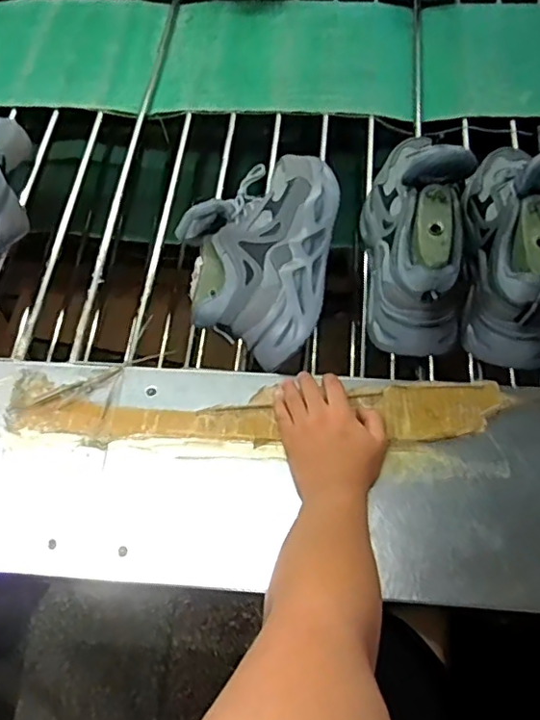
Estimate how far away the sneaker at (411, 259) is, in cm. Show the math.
Edge pixels: (423, 137), (402, 356)
Actual span across the line of sight: about 25.7 cm
Span in the image = sqrt((423 - 402)^2 + (356 - 137)^2) = 220 px
Focal length: about 580 px
Distance from the camera = focal length * actual span / span in the image = 580 * 25.7 / 220 = 67.8 cm
